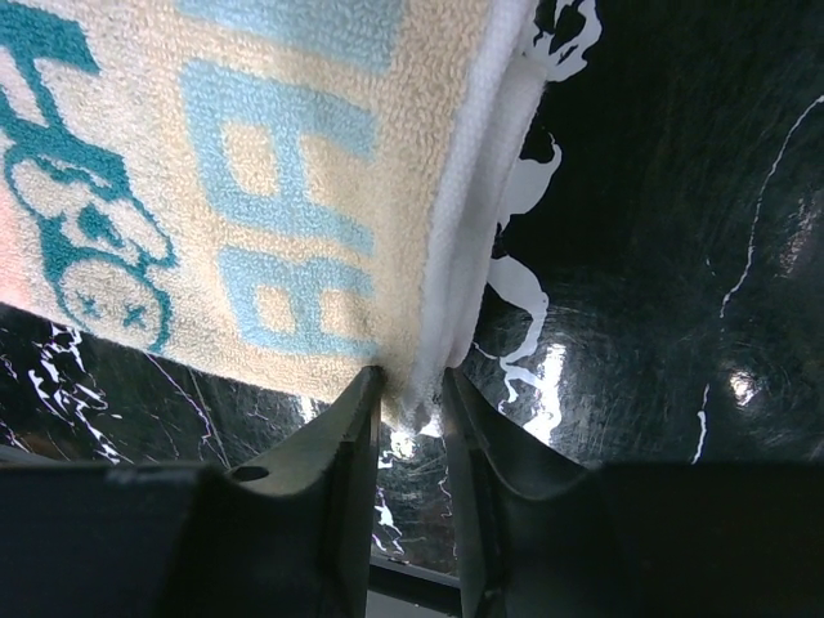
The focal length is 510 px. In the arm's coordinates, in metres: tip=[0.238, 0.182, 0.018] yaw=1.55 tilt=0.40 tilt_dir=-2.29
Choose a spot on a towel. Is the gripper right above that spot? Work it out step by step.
Towel: at (250, 189)
Spot straight below the gripper: (411, 380)
Gap right in the picture: about -0.033 m
Gap up in the picture: about 0.059 m
Picture right, in the arm's axes = (cos(yaw), sin(yaw)) = (cos(1.55), sin(1.55)) = (0.021, 1.000)
Picture up, in the arm's axes = (-sin(yaw), cos(yaw)) = (-1.000, 0.021)
Move = gap right * picture right + gap up * picture up = -0.033 * (0.021, 1.000) + 0.059 * (-1.000, 0.021) = (-0.060, -0.032) m
New position = tip + move = (0.238, 0.182) + (-0.060, -0.032) = (0.178, 0.150) m
Length of the move = sqrt((-0.060)^2 + (-0.032)^2) = 0.068 m
Lined up (within 0.02 m)? 0.068 >= 0.02, so no
